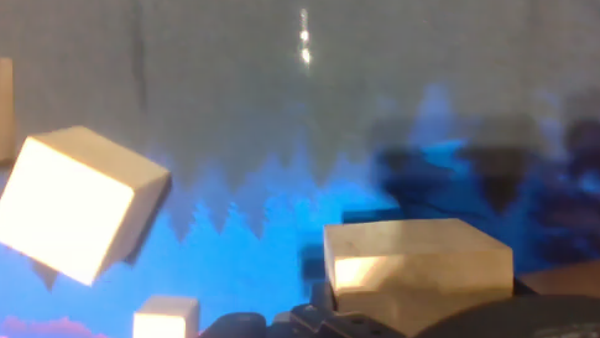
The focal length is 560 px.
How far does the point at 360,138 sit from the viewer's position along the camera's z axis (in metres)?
0.335

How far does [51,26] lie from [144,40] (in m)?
0.055

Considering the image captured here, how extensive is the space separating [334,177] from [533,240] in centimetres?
12.7

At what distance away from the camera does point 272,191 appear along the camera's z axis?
1.126 ft

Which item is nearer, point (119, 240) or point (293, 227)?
point (119, 240)

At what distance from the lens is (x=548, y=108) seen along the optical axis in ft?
1.065

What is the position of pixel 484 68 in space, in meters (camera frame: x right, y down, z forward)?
(0.108, -0.059, 0.324)

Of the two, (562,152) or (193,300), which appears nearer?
(562,152)

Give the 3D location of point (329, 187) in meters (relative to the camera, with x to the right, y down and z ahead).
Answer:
(0.018, 0.011, 0.341)

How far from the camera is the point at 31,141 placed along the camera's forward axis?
286 mm

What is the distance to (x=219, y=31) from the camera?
32.9 centimetres

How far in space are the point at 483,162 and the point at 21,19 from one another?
28.6 cm

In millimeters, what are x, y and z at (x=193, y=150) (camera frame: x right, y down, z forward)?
(-65, -11, 342)

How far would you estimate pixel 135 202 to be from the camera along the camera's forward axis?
0.300 metres

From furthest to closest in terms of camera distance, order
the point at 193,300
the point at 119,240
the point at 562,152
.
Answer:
the point at 193,300
the point at 562,152
the point at 119,240

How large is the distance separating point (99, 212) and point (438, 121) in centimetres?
19.5

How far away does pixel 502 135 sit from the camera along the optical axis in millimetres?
329

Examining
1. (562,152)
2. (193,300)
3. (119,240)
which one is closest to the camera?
(119,240)

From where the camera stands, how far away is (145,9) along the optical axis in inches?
12.95

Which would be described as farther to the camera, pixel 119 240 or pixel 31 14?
pixel 31 14

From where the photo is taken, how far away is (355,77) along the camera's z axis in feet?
1.078

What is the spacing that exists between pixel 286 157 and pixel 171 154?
0.070 meters

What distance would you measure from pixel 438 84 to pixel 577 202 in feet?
0.359
